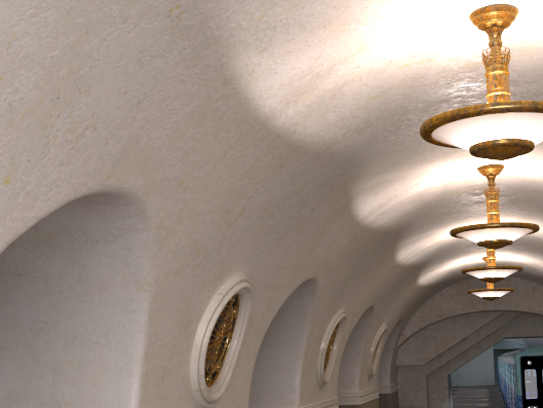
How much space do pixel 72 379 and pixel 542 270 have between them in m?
15.9

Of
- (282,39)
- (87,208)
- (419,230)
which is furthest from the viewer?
(419,230)

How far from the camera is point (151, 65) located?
4.65 metres

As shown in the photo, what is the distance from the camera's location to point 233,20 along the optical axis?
481cm

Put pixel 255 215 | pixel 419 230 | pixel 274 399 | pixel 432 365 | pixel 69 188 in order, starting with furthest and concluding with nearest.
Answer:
pixel 432 365, pixel 419 230, pixel 274 399, pixel 255 215, pixel 69 188

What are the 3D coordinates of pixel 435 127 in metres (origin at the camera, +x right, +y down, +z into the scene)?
(1.01, -0.47, 5.58)

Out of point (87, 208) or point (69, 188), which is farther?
point (87, 208)

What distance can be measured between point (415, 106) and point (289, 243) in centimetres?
223

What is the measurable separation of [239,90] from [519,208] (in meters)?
8.59

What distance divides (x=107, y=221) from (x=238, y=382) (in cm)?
384

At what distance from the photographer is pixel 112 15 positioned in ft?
13.4

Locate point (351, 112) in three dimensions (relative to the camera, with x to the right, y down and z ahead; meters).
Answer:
(0.63, -0.71, 7.13)

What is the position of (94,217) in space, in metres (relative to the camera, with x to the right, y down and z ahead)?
(-1.13, 0.09, 5.89)

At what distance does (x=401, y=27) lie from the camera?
5.85 m

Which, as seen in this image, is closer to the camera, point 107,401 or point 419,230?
point 107,401

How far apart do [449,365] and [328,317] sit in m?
14.2

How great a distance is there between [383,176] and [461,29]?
140 inches

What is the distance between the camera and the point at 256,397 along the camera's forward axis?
1251cm

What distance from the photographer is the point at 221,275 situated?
7.79m

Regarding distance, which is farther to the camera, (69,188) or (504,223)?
(504,223)

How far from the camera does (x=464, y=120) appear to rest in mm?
5423

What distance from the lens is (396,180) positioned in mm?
9972

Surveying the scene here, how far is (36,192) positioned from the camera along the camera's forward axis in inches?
178
